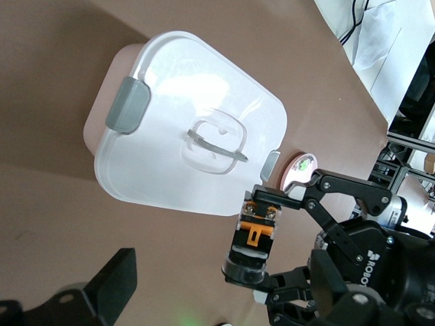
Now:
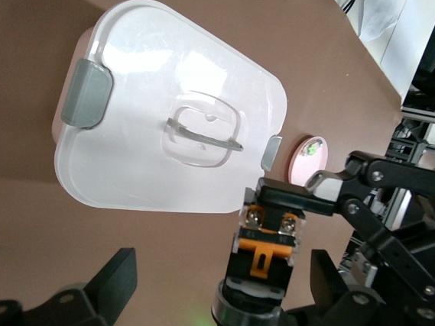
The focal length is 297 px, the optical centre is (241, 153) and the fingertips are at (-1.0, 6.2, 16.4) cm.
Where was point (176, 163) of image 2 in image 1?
[190, 168]
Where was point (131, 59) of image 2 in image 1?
[166, 79]
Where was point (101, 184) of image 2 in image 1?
[130, 181]
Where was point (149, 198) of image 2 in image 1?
[166, 196]
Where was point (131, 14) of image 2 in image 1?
[171, 43]
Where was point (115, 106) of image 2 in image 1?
[149, 116]
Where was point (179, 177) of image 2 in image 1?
[192, 180]
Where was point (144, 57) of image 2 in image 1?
[176, 78]
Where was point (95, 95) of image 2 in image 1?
[135, 107]
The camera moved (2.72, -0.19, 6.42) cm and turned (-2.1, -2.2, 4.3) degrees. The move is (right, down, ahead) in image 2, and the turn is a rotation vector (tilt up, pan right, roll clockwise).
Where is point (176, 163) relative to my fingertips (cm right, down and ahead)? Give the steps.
Same point in image 1: (190, 168)
Lens distortion: small
With the camera's turn undone = (190, 168) rotated by (2.1, 2.2, -4.3) degrees = (203, 160)
Disparity in x = 203 - 176 = 27 px
Pixels from centre = 203 - 241 = -38 px
Depth = (focal length * move right - pixels from centre * move ahead) / disparity = (297 * 2.72 - (-38) * 6.42) / 27 = (807.84 - (-243.96)) / 27 = 1051.8 / 27 = 39.0 cm
Right of the camera = (x - centre x) * depth / focal length = (176 - 241) * 39.0 / 297 = -8.5 cm
Down from the camera = (y - centre y) * depth / focal length = (163 - 153) * 39.0 / 297 = 1.3 cm
From the fingertips = (right, down, depth) - fingertips = (-8.5, 1.3, 39.0) - (-1.0, 6.2, 16.4) = (-7.5, -4.9, 22.6) cm
Between the fingers? no
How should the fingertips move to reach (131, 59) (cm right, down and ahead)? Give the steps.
Same point in image 1: (166, 79)
Lens distortion: small
With the camera's turn undone = (166, 79) rotated by (2.1, 2.2, -4.3) degrees = (172, 74)
Disparity in x = 172 - 131 = 41 px
Pixels from centre = 172 - 241 = -69 px
Depth = (focal length * move right - pixels from centre * move ahead) / disparity = (297 * 2.72 - (-69) * 6.42) / 41 = (807.84 - (-442.98)) / 41 = 1250.82 / 41 = 30.5 cm
Right of the camera: about -11.4 cm
Down from the camera: about -9.8 cm
From the fingertips = (right, down, depth) - fingertips = (-11.4, -9.8, 30.5) - (-1.0, 6.2, 16.4) = (-10.4, -16.0, 14.1) cm
Between the fingers? no
